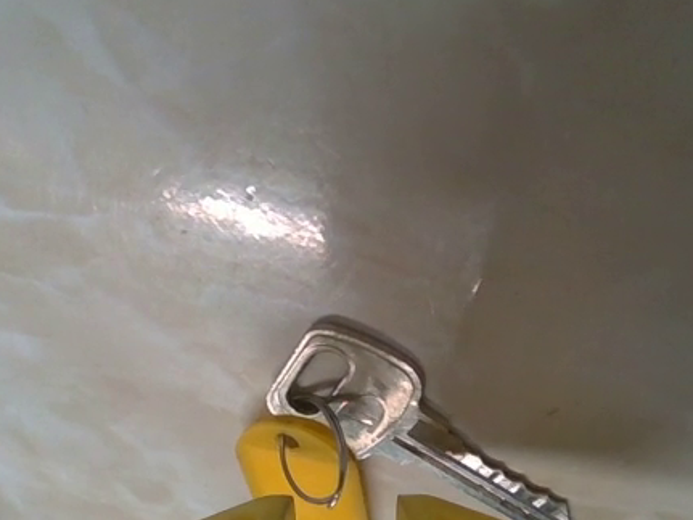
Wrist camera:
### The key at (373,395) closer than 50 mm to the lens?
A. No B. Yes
A

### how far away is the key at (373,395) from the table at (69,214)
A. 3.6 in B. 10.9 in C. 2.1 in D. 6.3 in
C

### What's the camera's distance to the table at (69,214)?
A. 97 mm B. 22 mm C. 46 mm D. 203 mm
A

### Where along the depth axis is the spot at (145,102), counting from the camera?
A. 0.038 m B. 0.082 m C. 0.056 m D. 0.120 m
B

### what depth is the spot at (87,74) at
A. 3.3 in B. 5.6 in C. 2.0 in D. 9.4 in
A

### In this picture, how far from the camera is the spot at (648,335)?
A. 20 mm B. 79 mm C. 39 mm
B

